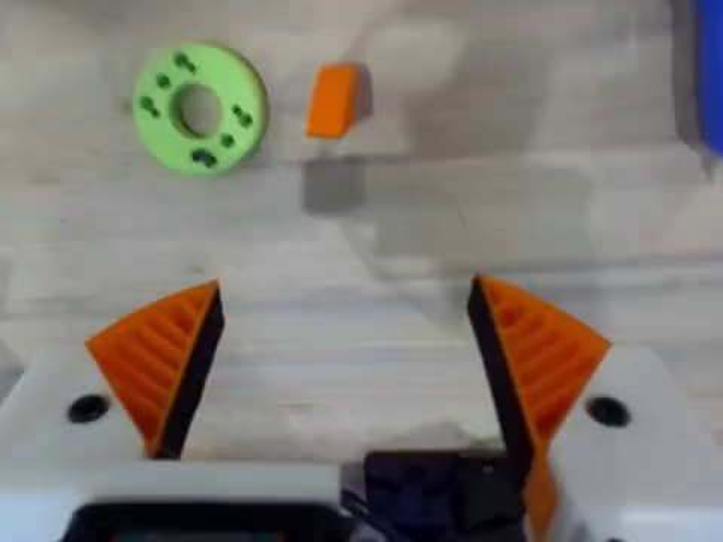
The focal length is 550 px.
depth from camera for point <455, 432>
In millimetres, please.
Close to 456 mm.
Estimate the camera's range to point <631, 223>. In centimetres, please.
39.2 cm or so.
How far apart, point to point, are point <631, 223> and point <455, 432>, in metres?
My estimate is 0.209 m.
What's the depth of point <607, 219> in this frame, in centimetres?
About 39.2 cm from the camera.
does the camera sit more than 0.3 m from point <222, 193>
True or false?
True
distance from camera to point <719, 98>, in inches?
Estimated at 13.1 in.
